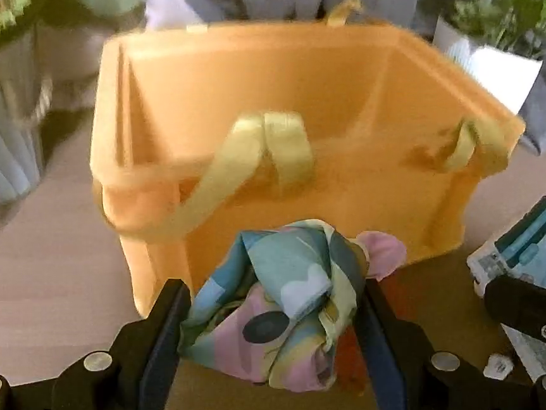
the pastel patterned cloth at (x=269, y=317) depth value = 9.0 cm
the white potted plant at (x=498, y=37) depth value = 33.6 cm
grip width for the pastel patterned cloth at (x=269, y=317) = 3.6 cm
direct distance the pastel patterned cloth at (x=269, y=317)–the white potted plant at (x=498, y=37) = 39.2 cm
